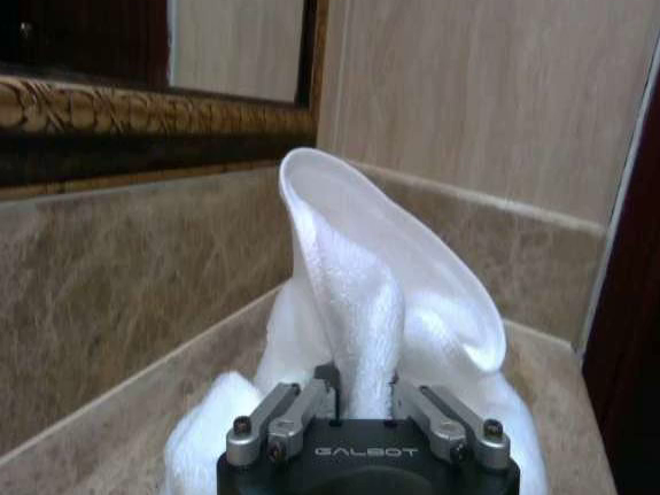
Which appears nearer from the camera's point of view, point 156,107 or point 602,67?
point 156,107

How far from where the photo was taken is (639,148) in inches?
16.02

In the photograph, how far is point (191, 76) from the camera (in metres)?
0.60

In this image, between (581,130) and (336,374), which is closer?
(336,374)

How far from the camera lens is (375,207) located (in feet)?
0.78

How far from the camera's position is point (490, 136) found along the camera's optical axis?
0.47 metres

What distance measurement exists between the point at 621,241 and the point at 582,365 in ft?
0.38

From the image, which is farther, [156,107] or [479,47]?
[479,47]

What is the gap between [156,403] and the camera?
271 millimetres

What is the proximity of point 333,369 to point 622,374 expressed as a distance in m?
0.43

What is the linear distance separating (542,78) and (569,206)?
118mm

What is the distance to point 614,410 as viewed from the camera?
0.43 metres

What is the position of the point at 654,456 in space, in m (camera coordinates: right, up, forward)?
(0.386, -0.186, 0.433)

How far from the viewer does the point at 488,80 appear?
0.47m

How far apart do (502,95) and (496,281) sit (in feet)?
0.57

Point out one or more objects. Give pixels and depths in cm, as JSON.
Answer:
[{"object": "towel", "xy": [388, 285], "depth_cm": 18.8}]

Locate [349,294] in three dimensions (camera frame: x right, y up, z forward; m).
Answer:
(0.010, -0.017, 0.183)

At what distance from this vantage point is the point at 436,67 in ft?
1.61
